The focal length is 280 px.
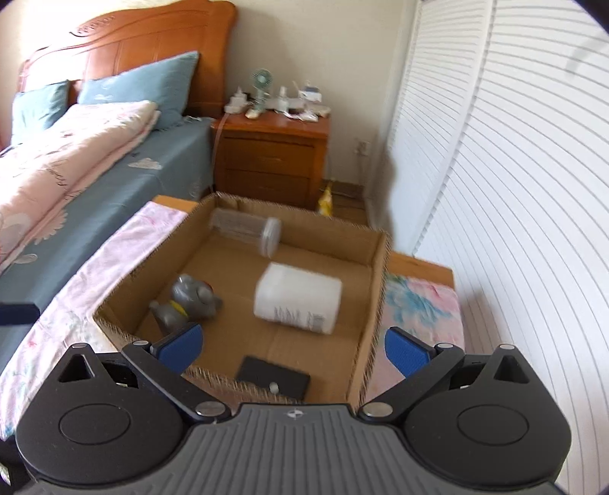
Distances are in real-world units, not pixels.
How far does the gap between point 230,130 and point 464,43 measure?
2.948 feet

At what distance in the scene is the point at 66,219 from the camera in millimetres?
563

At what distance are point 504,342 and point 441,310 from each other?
14.7cm

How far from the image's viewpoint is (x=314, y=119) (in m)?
1.11

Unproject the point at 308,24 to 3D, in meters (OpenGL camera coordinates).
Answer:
(0.058, 1.105, -0.989)

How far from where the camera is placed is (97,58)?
0.96 m

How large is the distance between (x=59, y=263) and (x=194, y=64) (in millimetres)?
1026

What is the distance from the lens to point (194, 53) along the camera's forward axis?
0.96 metres

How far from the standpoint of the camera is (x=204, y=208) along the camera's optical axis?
373mm

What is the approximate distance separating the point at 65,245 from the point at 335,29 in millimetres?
1361

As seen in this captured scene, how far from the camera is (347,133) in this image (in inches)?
53.93

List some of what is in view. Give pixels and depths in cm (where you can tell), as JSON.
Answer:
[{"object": "cardboard box", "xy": [375, 305], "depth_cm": 27.7}, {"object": "white bottle", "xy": [299, 299], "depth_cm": 28.4}, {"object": "clear jar", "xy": [247, 229]}, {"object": "bed", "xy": [76, 160], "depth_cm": 62.5}, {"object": "wooden nightstand", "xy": [272, 160], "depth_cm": 111.9}]

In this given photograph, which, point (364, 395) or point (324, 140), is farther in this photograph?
point (324, 140)

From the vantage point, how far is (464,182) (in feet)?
1.78

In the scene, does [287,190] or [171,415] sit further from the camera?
[287,190]

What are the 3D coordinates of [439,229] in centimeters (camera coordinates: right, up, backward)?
(36.9, 8.2, -66.8)

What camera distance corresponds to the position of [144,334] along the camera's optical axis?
28.0 cm
